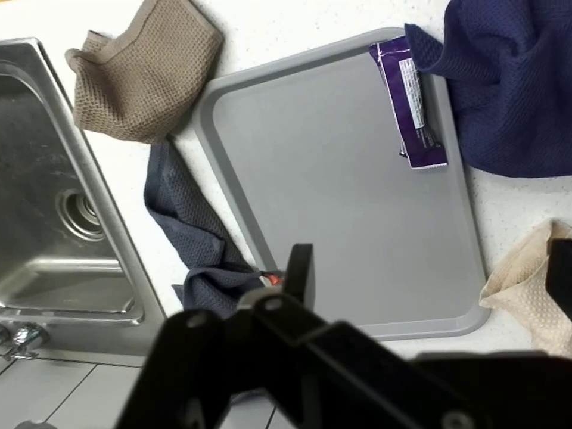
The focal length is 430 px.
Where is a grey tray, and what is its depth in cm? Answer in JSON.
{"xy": [323, 186], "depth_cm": 55.2}
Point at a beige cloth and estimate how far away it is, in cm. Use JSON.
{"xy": [140, 70], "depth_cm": 49.6}
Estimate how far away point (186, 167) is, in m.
0.581
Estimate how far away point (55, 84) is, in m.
0.566
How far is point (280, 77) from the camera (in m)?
0.495
